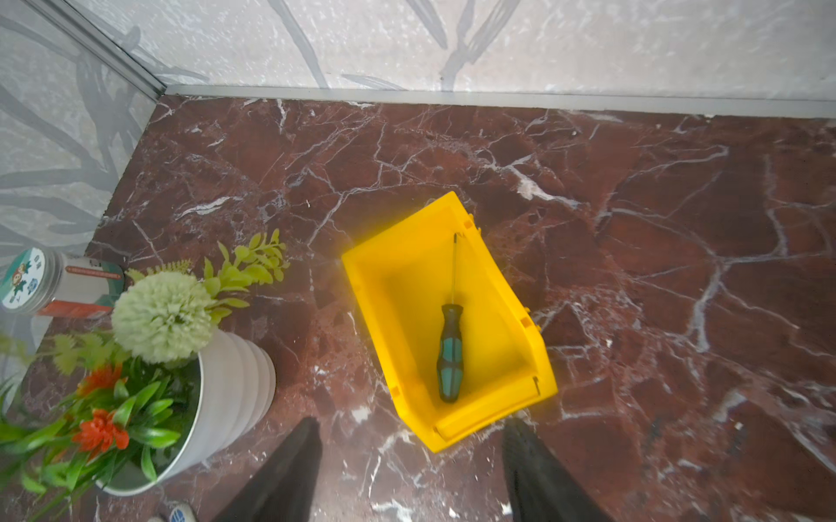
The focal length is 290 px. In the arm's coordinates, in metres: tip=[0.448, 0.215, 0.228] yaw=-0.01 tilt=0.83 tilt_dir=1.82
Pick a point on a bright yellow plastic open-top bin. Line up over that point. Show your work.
Bright yellow plastic open-top bin: at (399, 269)
Where the gripper would land: (467, 390)
Gap right in the picture ≈ -0.071 m
Gap up in the picture ≈ 0.119 m
Picture right, in the arm's axes = (cos(yaw), sin(yaw)) = (cos(-0.01), sin(-0.01)) = (1.000, -0.010)
Picture up, in the arm's axes = (-sin(yaw), cos(yaw)) = (0.010, 1.000)
Move = gap right * picture right + gap up * picture up = -0.071 * (1.000, -0.010) + 0.119 * (0.010, 1.000) = (-0.070, 0.120) m
Target = tip + move = (0.448, 0.215) + (-0.070, 0.120) = (0.378, 0.335) m
Length of the move = sqrt((-0.070)^2 + 0.120^2) = 0.139 m
Lined up before moving (within 0.02 m)? 0.139 >= 0.02, so no
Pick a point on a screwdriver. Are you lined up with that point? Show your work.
Screwdriver: at (448, 366)
Where the gripper would land: (467, 390)
Gap right in the picture ≈ -0.014 m
Gap up in the picture ≈ 0.020 m
Picture right, in the arm's axes = (cos(yaw), sin(yaw)) = (cos(-0.01), sin(-0.01)) = (1.000, -0.010)
Picture up, in the arm's axes = (-sin(yaw), cos(yaw)) = (0.010, 1.000)
Move = gap right * picture right + gap up * picture up = -0.014 * (1.000, -0.010) + 0.020 * (0.010, 1.000) = (-0.014, 0.020) m
Target = tip + move = (0.448, 0.215) + (-0.014, 0.020) = (0.434, 0.235) m
Length of the move = sqrt((-0.014)^2 + 0.020^2) = 0.024 m
Lined up (within 0.02 m)? 0.024 >= 0.02, so no
